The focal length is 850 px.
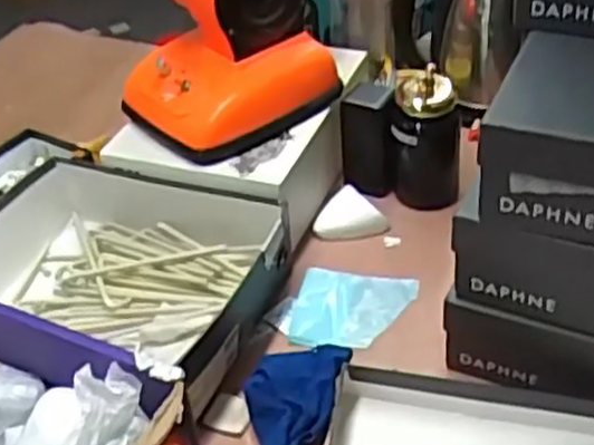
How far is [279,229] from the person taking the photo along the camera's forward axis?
34.18 inches

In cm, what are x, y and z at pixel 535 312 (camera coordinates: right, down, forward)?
(20.3, 7.7, 72.5)

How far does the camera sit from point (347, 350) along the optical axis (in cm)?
83.3

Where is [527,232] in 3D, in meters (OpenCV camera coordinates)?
(0.184, 0.008, 0.679)

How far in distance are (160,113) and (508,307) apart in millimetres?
436

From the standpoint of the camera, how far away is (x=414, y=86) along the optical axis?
96.1 cm

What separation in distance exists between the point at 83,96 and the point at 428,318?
62.4 cm

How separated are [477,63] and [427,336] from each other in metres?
0.450

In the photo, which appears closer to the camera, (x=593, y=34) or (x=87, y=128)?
(x=593, y=34)

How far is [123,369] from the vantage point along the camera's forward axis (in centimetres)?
65.3

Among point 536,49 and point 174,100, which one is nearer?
point 536,49

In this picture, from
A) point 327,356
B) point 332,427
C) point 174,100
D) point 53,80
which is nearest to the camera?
point 332,427

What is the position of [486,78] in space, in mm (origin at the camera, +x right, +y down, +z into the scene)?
(257, -196, 1157)

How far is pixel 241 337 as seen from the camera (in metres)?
0.860

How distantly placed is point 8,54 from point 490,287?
0.792 m

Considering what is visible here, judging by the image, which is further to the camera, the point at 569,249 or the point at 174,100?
the point at 174,100

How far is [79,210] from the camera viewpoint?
0.989 meters

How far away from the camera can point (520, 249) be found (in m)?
0.693

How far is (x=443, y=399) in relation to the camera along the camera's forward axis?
0.732m

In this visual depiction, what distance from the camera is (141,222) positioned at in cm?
97.3

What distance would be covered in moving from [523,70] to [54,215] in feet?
1.854

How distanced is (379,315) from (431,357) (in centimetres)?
7.7

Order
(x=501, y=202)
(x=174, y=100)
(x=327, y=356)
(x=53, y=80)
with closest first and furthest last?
(x=501, y=202) → (x=327, y=356) → (x=174, y=100) → (x=53, y=80)
